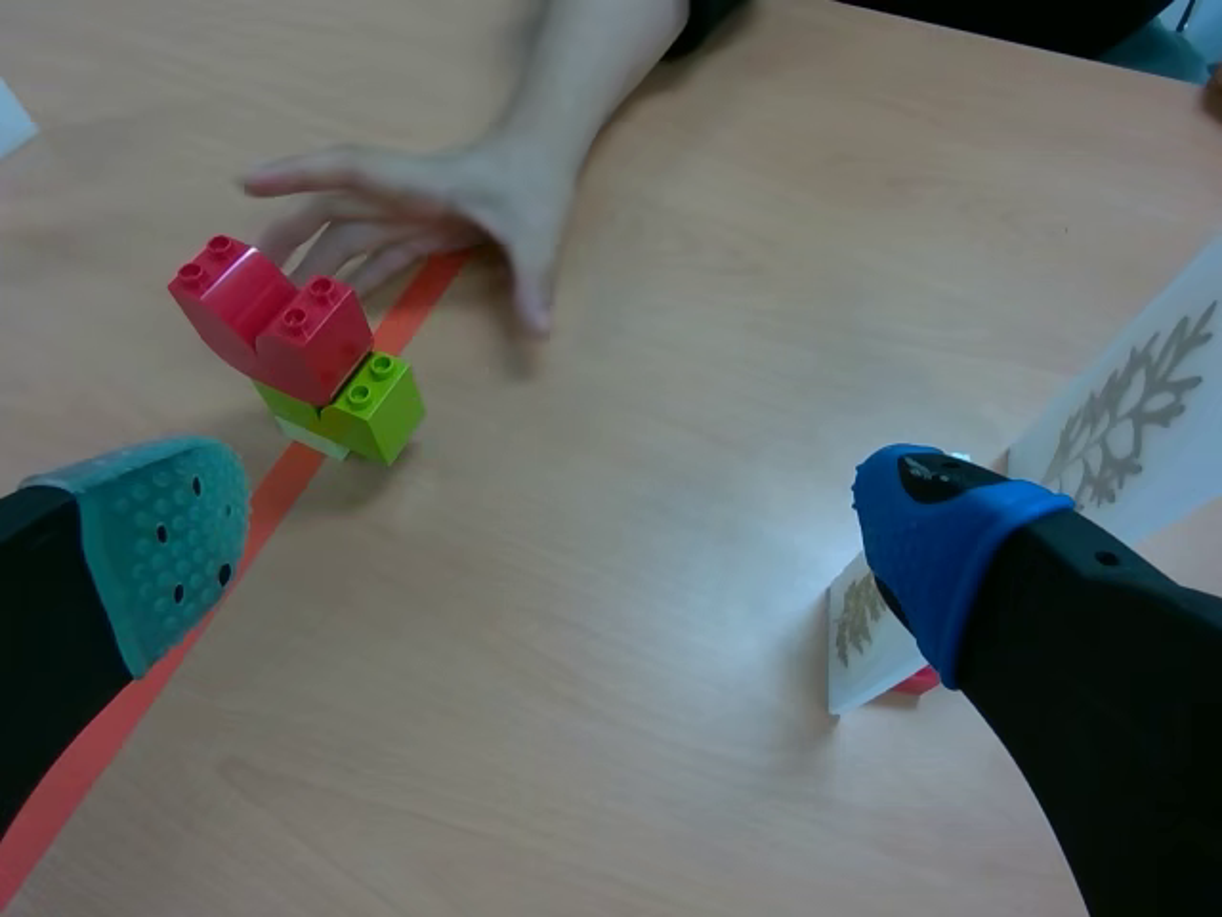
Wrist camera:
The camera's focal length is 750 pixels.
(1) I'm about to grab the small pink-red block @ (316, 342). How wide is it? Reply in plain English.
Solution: For the small pink-red block @ (316, 342), the width is 1.4 inches.
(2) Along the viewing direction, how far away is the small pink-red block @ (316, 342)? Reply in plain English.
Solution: The photo places the small pink-red block @ (316, 342) at a depth of 10.6 inches.
